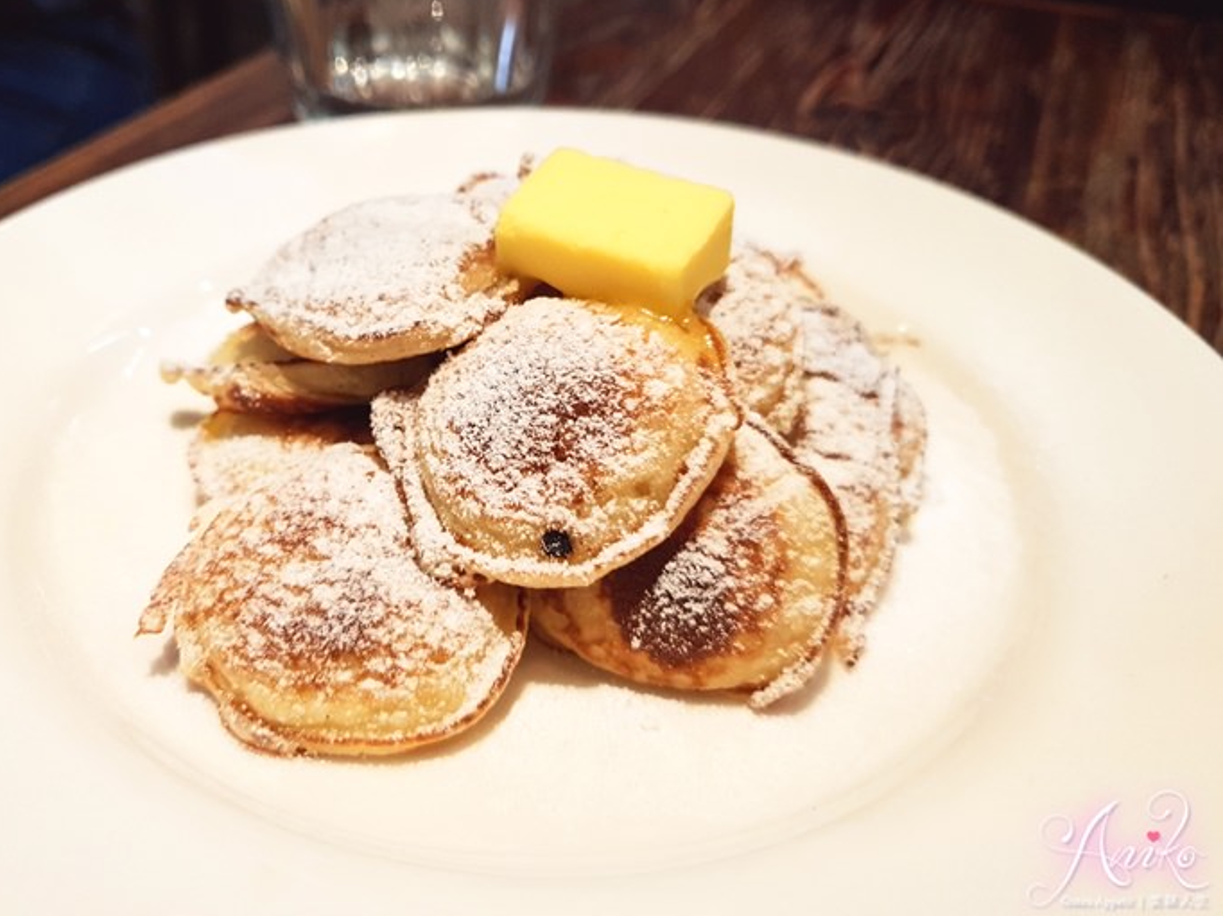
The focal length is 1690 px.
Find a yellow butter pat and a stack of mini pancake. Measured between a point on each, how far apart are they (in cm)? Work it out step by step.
Yellow butter pat: pixel (615, 232), depth ≈ 27.1 cm
Stack of mini pancake: pixel (520, 486), depth ≈ 24.7 cm
Gap in the image plane ≈ 4.2 cm
Depth gap = 27.1 - 24.7 = 2.4 cm
Distance = sqrt(gap in the image plane^2 + depth gap^2) = sqrt(4.2^2 + 2.4^2) = 4.8 cm
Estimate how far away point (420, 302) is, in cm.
26.9
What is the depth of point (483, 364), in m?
0.260
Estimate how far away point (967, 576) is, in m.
0.272
